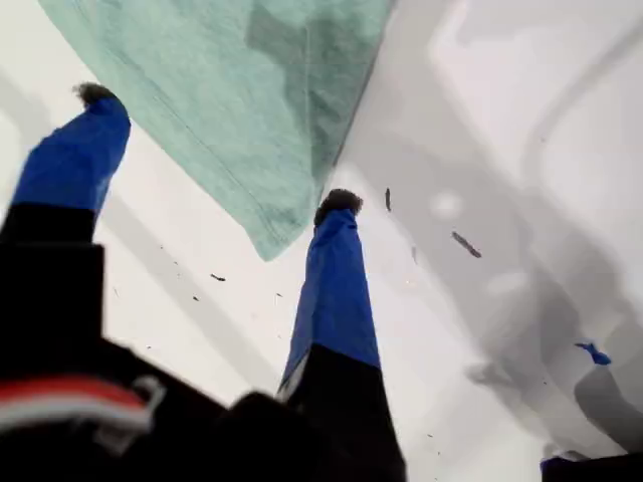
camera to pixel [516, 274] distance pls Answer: Approximately 22.4 centimeters
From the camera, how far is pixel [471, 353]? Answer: Approximately 25.7 centimeters
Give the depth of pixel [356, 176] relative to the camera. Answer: Approximately 23.9 centimeters
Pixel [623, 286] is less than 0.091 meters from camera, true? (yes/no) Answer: No
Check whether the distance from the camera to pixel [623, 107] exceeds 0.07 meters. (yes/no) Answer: Yes
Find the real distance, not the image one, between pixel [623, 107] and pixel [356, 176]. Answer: Approximately 11.0 centimeters
